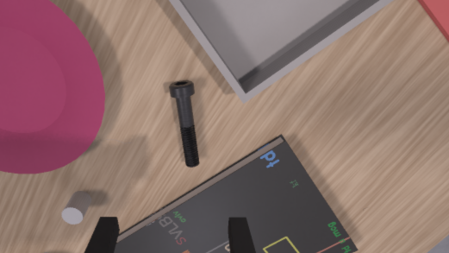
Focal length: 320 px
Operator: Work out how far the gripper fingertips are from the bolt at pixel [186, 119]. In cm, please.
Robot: Approximately 11.2 centimetres.
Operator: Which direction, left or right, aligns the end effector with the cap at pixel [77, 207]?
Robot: Left.
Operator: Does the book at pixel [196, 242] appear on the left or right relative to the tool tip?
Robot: Right.
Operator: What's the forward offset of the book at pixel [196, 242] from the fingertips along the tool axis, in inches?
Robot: Approximately 3.8 inches.
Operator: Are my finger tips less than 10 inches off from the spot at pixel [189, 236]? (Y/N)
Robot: Y.
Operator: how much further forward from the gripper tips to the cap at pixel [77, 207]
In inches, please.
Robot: Approximately 3.7 inches.
